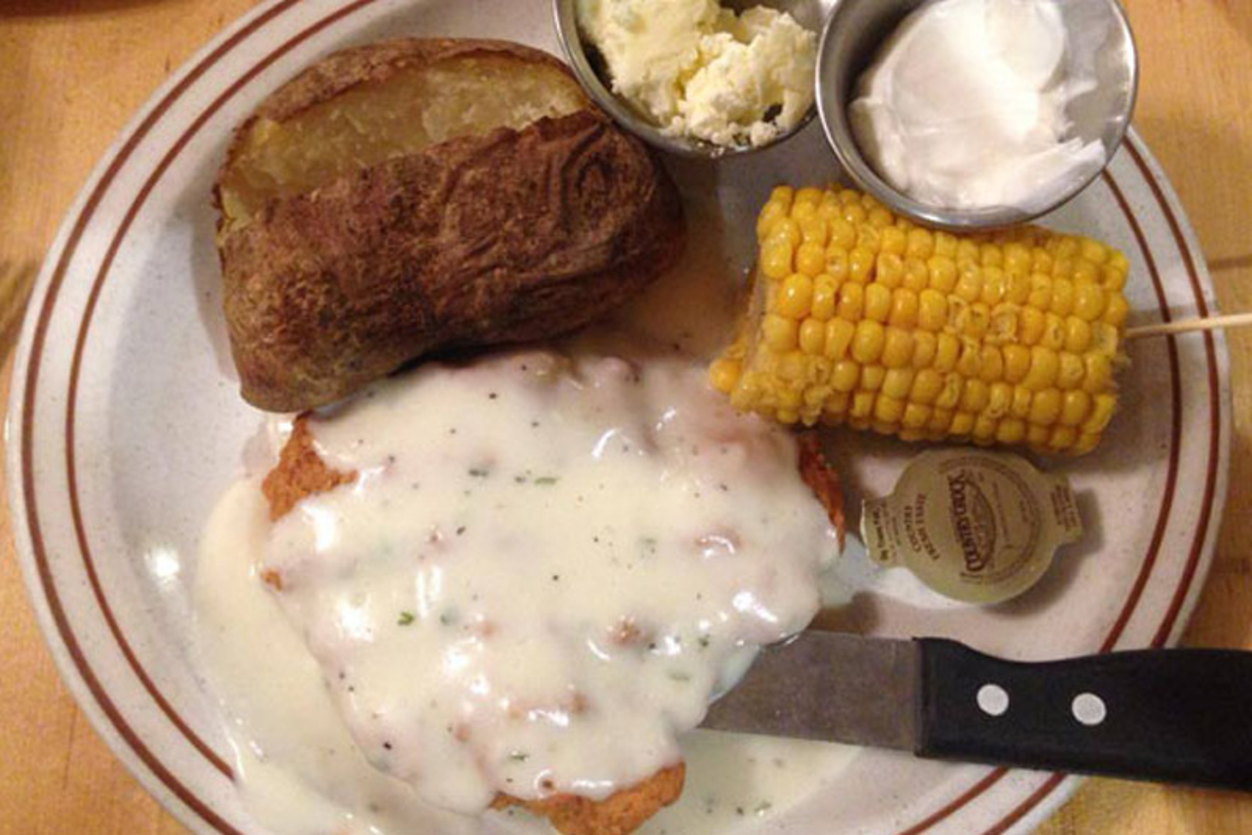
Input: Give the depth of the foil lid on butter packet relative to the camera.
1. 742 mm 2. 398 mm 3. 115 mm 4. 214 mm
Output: 2. 398 mm
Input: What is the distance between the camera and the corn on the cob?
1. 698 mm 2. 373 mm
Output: 2. 373 mm
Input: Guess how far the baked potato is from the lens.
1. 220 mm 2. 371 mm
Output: 2. 371 mm
